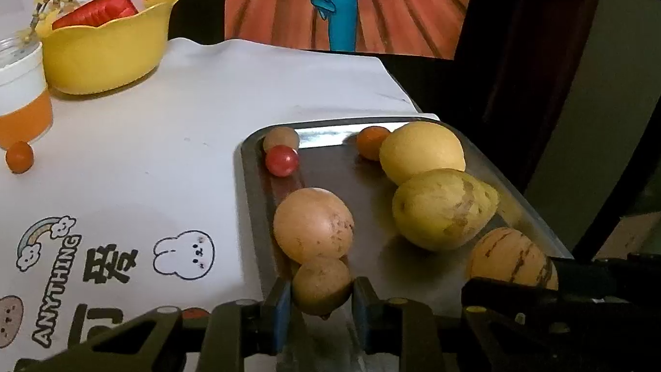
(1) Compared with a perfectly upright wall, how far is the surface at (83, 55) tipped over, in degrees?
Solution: 21 degrees
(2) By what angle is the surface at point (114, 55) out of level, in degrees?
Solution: 69 degrees
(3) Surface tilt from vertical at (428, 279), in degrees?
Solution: 86 degrees
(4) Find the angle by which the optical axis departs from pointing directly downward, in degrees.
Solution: 52 degrees
